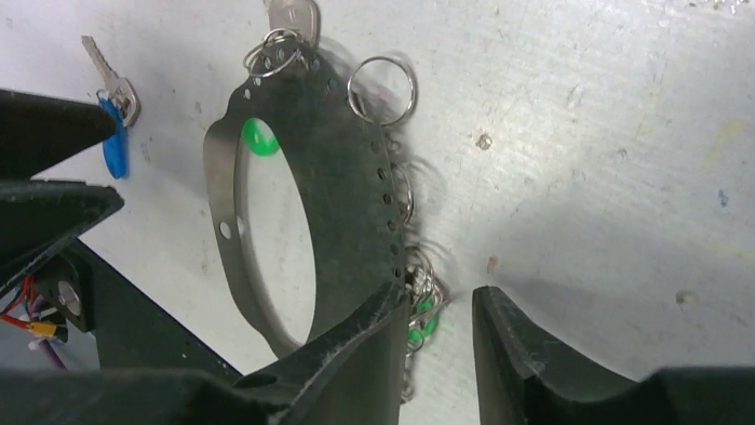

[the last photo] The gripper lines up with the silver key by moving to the left.
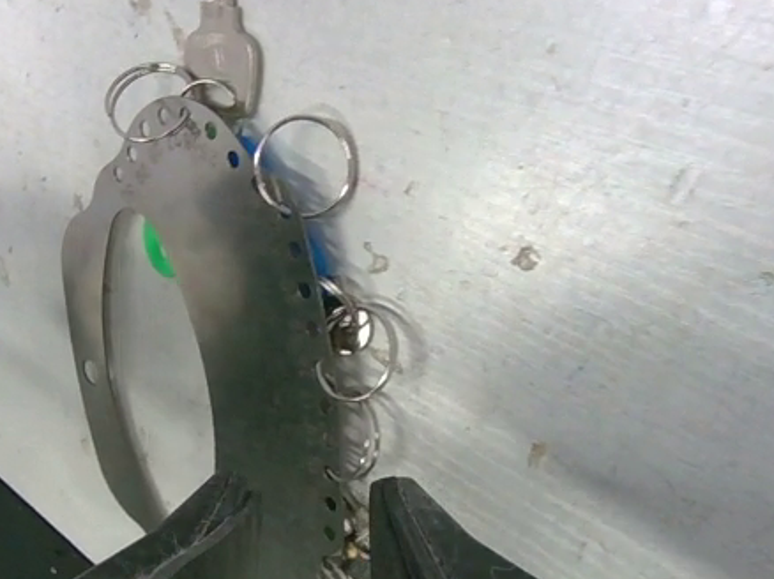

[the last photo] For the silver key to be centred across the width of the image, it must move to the right.
